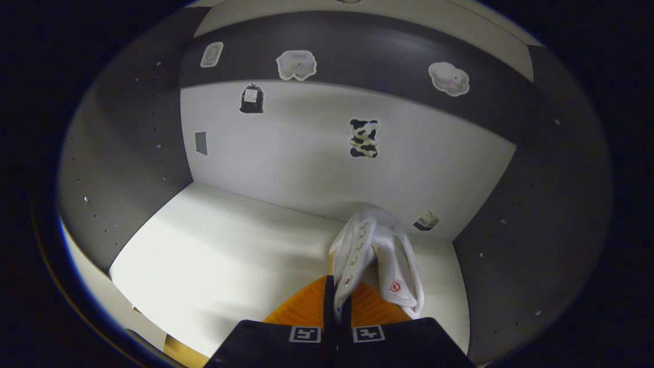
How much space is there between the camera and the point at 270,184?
26.2 cm

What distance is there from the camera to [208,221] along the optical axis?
0.236 m

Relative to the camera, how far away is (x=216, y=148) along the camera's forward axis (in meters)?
0.244

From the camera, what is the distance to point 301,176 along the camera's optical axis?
243 millimetres

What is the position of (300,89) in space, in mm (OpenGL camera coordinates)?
(-29, 116, -178)

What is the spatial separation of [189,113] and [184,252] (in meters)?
0.231

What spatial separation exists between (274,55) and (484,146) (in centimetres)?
26.8

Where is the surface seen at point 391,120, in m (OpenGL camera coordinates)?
(0.067, 0.076, -0.178)

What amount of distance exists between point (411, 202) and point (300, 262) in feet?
0.545

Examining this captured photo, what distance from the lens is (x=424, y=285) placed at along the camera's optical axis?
0.181m

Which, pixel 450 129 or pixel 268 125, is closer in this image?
pixel 450 129

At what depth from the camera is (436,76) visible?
13.6 centimetres

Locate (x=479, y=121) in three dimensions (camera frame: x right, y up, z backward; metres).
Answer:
(0.168, 0.082, -0.147)

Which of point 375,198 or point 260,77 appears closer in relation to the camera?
point 260,77

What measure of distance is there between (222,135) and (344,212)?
219 millimetres

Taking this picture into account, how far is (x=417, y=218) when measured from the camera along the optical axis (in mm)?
242

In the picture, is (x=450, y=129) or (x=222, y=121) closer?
(x=450, y=129)

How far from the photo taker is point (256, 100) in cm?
19.3

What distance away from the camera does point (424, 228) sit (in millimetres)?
249

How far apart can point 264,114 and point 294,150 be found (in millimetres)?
64

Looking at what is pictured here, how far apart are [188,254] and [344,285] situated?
208 millimetres
